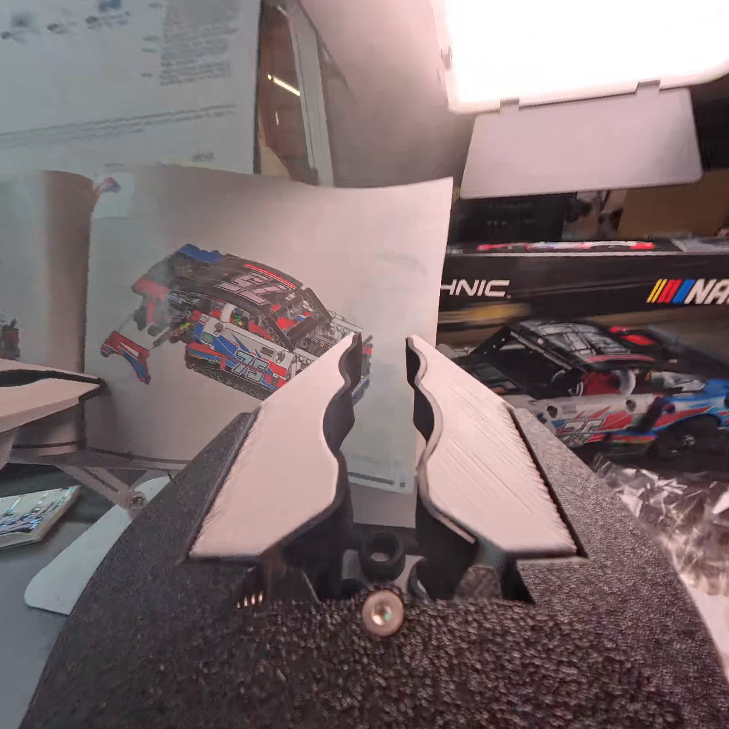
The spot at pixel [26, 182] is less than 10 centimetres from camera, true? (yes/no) No.
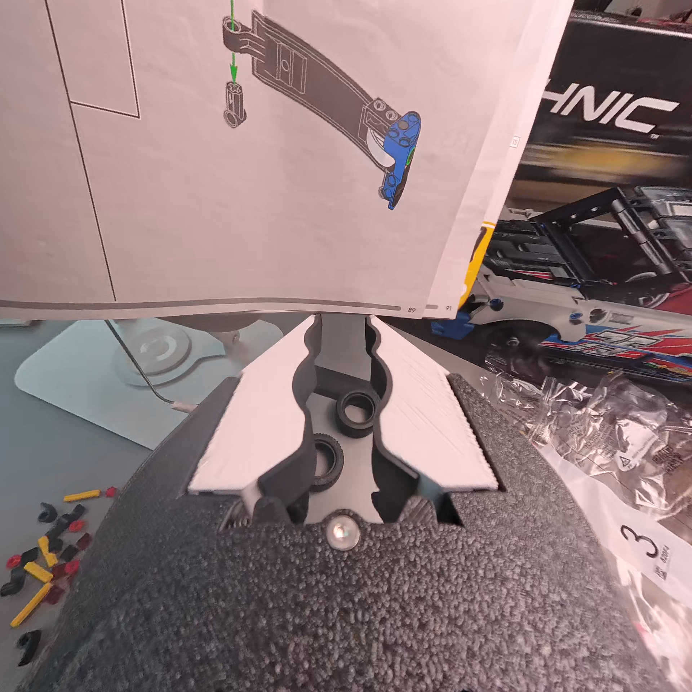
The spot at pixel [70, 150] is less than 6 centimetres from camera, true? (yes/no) No.
